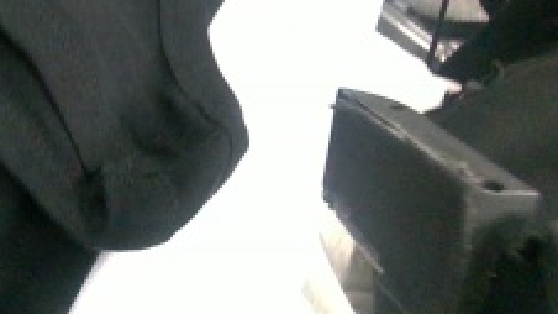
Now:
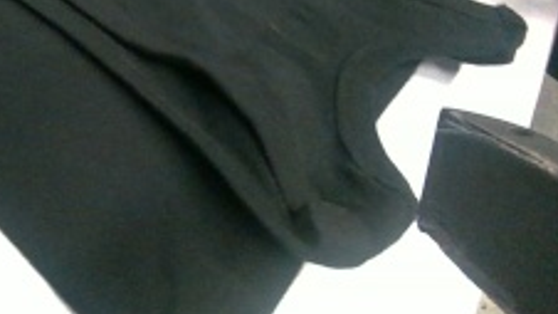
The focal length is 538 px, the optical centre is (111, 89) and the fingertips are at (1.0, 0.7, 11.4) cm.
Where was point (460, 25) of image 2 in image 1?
out of view
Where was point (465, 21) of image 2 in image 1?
out of view
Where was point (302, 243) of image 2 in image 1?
[89, 227]
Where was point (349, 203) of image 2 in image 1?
[162, 149]
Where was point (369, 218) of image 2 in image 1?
[180, 172]
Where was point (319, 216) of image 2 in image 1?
[115, 182]
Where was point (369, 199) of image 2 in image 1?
[186, 140]
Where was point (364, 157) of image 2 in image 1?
[190, 75]
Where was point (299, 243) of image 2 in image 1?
[86, 227]
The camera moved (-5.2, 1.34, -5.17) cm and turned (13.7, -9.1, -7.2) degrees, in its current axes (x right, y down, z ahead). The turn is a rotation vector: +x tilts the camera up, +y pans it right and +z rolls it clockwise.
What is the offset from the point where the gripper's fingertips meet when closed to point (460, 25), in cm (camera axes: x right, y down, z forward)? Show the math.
Match in image 1: out of view, so can't triangulate
Estimated depth ~ 27.8 cm
Right of the camera ~ 18.2 cm
Down from the camera ~ -3.3 cm
From the fingertips = (right, down, depth) - fingertips = (18.2, -3.3, 27.8) - (1.0, 0.7, 11.4) = (17.2, -4.0, 16.4) cm
Would closing now pinch that exact spot? no
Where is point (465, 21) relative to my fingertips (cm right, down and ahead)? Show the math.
Match in image 1: out of view, so can't triangulate
Estimated depth ~ 27.9 cm
Right of the camera ~ 18.6 cm
Down from the camera ~ -3.6 cm
From the fingertips = (right, down, depth) - fingertips = (18.6, -3.6, 27.9) - (1.0, 0.7, 11.4) = (17.6, -4.3, 16.5) cm
Would closing now pinch that exact spot? no
